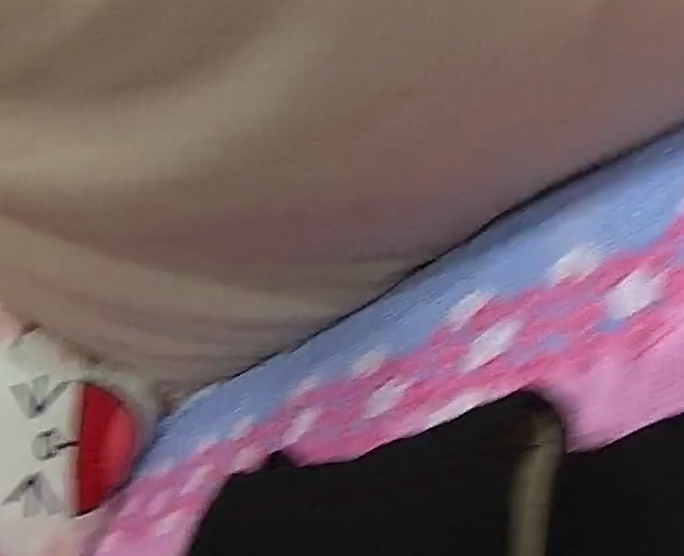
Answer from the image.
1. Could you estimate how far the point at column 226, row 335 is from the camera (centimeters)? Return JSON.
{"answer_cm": 64.9}
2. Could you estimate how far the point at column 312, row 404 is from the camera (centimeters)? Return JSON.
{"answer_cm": 51.5}
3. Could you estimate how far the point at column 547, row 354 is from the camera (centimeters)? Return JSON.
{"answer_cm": 32.4}
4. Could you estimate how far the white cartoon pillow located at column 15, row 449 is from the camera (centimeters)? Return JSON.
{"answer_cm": 74.3}
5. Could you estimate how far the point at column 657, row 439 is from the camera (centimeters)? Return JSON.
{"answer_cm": 19.6}
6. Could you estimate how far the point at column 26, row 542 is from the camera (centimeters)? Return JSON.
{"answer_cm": 72.4}
